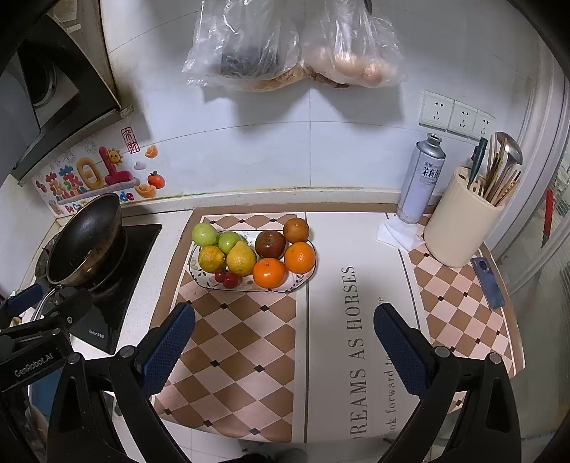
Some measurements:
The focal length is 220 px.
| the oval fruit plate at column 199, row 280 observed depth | 17.3 in |
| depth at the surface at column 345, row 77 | 10.8 in |
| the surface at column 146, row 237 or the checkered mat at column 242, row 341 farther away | the surface at column 146, row 237 |
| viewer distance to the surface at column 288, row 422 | 10.7 in |
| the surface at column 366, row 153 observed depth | 19.0 in |
